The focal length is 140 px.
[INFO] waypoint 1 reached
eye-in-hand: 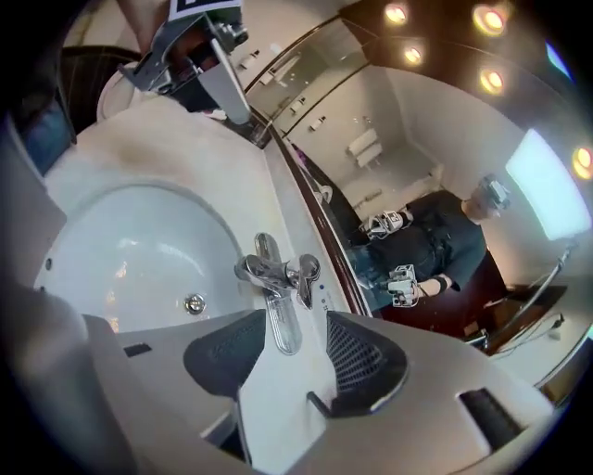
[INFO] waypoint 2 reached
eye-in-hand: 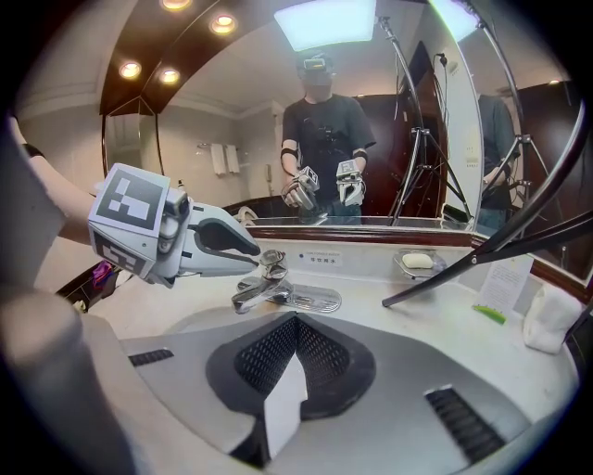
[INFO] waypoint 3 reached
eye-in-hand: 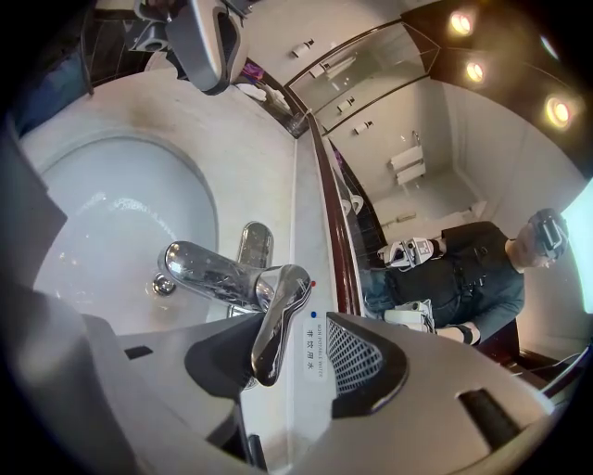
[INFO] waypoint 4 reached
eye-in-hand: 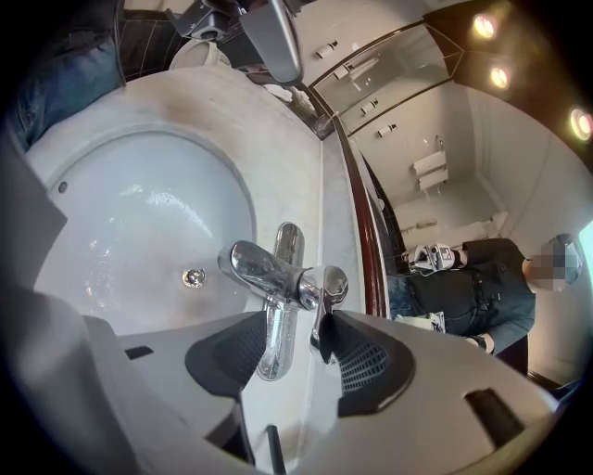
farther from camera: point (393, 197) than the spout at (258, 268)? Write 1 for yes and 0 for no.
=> 1
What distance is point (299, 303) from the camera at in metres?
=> 0.158 m.
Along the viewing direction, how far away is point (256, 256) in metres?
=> 0.108 m.
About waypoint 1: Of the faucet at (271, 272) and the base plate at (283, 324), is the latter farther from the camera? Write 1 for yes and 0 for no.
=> 1
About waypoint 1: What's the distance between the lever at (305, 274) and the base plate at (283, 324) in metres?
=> 0.120 m.
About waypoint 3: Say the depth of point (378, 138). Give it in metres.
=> 1.048 m.
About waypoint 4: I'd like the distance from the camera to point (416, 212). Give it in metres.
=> 1.385 m.
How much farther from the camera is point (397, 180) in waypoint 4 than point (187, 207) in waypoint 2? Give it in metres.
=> 1.169 m.
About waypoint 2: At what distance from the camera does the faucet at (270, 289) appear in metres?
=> 0.237 m.
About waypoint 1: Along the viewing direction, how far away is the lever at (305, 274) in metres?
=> 0.213 m.
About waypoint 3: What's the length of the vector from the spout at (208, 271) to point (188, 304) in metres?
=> 0.099 m.
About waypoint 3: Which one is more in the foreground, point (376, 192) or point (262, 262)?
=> Point (262, 262).
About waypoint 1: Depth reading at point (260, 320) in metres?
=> 0.096 m.
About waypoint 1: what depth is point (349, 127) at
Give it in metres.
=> 1.201 m.
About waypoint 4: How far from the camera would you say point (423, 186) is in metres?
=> 1.197 m.
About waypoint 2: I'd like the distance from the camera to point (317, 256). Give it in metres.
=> 0.351 m.
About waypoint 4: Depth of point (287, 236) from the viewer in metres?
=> 0.265 m.
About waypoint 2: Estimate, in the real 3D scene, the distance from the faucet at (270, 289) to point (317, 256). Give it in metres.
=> 0.157 m.
